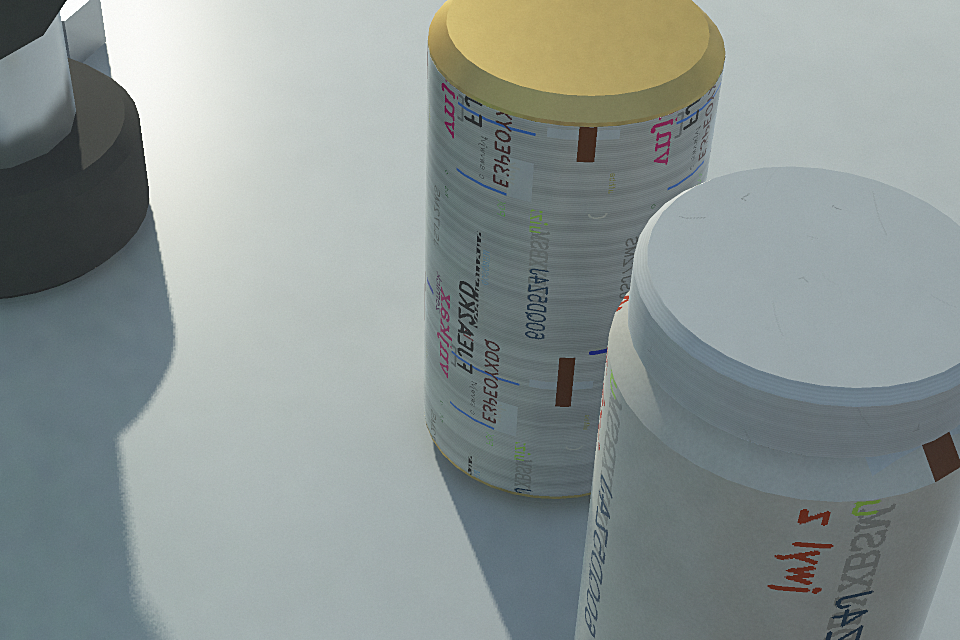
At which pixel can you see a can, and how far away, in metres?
(547, 214), 0.340 metres

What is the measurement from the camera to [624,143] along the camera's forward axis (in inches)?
12.94

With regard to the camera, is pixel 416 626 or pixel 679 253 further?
pixel 416 626

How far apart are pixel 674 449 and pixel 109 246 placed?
0.26 meters

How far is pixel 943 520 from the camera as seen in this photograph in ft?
0.85

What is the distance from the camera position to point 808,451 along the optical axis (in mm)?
241

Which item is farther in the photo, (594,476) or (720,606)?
(594,476)

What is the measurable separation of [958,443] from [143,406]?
0.791 feet

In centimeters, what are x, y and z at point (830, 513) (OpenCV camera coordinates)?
(5.5, 3.0, 24.6)

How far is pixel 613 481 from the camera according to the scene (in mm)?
274

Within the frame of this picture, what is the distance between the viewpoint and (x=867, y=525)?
0.25 m

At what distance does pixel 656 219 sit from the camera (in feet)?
0.87

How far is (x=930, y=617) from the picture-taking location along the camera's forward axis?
0.38 metres

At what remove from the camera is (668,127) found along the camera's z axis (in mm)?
331

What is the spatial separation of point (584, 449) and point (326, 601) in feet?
0.24

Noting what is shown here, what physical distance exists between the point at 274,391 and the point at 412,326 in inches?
1.83

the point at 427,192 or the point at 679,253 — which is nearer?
the point at 679,253

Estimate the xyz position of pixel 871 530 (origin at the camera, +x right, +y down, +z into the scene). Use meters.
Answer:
(0.062, 0.034, 0.250)
